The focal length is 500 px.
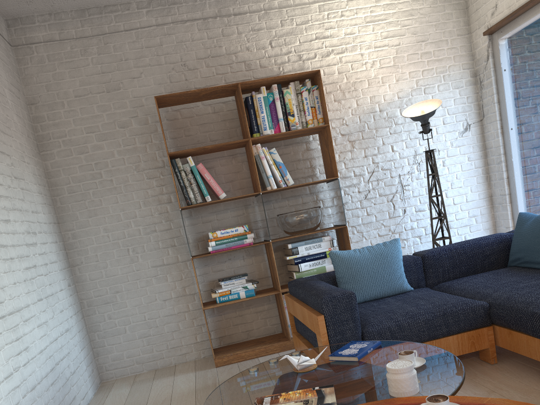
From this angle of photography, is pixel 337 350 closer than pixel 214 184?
Yes

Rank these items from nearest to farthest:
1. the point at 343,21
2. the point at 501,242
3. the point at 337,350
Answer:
the point at 337,350
the point at 501,242
the point at 343,21

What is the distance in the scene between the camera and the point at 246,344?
4.19 meters

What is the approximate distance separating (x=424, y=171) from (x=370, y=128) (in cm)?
65

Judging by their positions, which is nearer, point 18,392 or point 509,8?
point 18,392

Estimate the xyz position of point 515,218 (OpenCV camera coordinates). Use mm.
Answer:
(2245, 145, 4548)

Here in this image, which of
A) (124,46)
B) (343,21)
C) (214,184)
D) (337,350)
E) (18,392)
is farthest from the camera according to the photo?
(343,21)

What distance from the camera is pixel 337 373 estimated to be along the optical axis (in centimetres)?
203

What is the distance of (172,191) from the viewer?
4.37 metres

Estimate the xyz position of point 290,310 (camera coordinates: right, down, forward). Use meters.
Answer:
(0.15, 0.78, 3.55)

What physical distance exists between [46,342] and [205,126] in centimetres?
222

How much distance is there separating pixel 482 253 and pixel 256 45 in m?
2.55

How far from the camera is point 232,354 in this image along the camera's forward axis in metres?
3.95

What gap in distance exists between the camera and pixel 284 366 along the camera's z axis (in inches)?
89.5

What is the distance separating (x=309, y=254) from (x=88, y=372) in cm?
205

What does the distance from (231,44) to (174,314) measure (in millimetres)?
2369

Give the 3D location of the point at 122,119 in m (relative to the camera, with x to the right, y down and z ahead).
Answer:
(-1.22, -0.68, 4.35)

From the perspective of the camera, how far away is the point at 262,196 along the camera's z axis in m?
4.49

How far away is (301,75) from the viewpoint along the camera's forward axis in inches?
166

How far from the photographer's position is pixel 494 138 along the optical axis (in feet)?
15.3

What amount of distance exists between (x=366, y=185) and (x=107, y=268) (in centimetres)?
243

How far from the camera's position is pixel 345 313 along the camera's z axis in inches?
106

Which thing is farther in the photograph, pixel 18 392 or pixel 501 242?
pixel 501 242
